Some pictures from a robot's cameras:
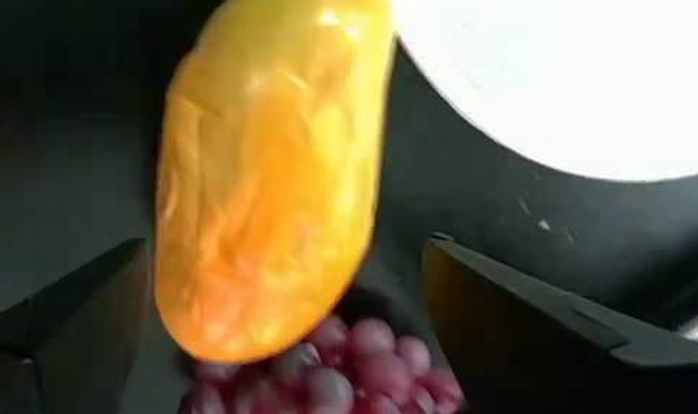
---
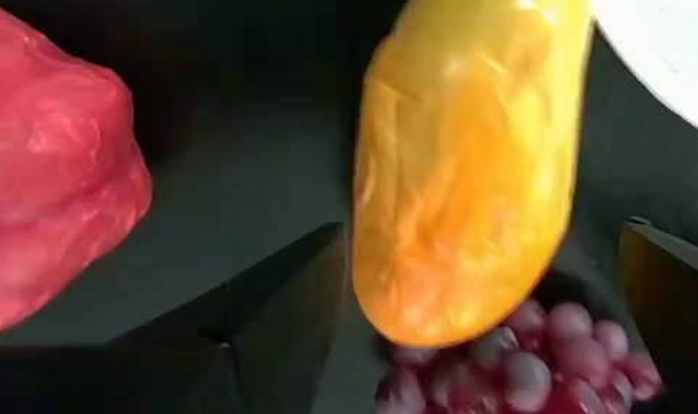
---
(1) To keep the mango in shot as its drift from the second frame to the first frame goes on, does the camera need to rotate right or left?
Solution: left
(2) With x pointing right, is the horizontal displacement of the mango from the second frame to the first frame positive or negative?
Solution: negative
